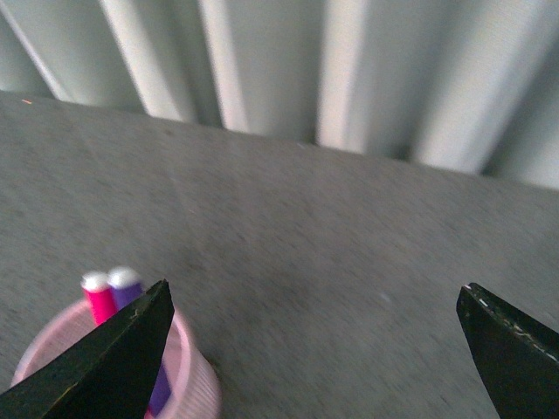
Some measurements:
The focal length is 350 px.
Prompt: Checking: how far is the surface at [305, 212] from my camera right now? Roughly is fine. Don't use digits.
Response: Thirty-seven centimetres

Prompt: Which is nearer to the camera, would you say: the surface at [411, 338] or the surface at [108, 399]?
Response: The surface at [108, 399]

Prompt: ok so the surface at [227, 212] and the surface at [295, 340], which one is further away from the camera in this shot
Response: The surface at [227, 212]

Prompt: Depth estimate for the surface at [278, 69], please. Roughly is fine. Don't use digits.
Response: Thirty-nine centimetres

Prompt: Give me the depth of the surface at [58, 24]. Roughly is fine. Don't use digits.
Response: Forty-two centimetres

